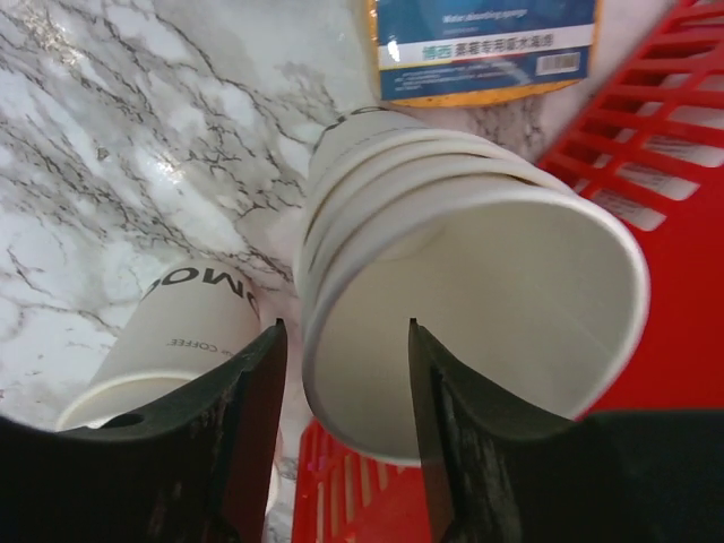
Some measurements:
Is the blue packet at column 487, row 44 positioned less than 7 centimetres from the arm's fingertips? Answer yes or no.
no
